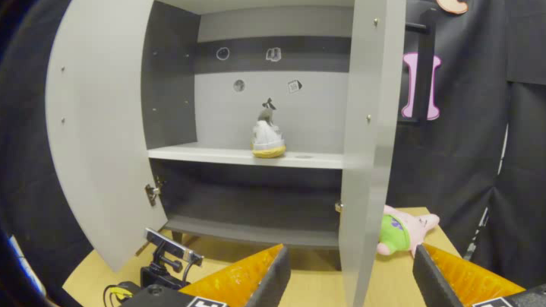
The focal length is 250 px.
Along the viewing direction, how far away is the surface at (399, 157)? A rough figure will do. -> Approximately 0.89 m.
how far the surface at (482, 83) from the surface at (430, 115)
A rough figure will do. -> Approximately 0.31 m.
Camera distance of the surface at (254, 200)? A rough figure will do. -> Maybe 0.71 m.
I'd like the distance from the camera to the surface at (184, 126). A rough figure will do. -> Roughly 0.73 m.
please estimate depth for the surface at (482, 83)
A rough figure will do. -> 0.70 m, roughly.
